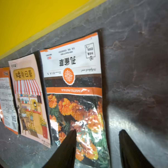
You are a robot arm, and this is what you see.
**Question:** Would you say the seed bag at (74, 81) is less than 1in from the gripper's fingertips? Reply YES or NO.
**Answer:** NO

